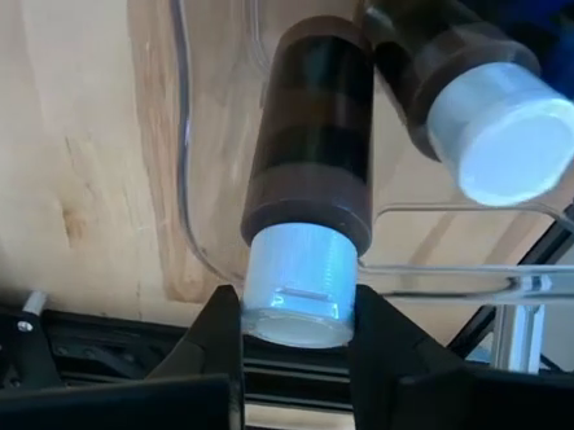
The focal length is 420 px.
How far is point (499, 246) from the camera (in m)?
0.248
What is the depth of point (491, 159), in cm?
9.0
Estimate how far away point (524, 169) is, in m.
0.091
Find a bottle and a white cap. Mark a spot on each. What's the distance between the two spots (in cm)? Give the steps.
Bottle: pixel (307, 213), depth ~ 9.8 cm
White cap: pixel (302, 276), depth ~ 9.1 cm
Offset across the image ~ 1.4 cm
Depth offset = 9.8 - 9.1 = 0.7 cm
Total distance = sqrt(offset across the image**2 + depth offset**2) = sqrt(1.4**2 + 0.7**2) = 1.6 cm
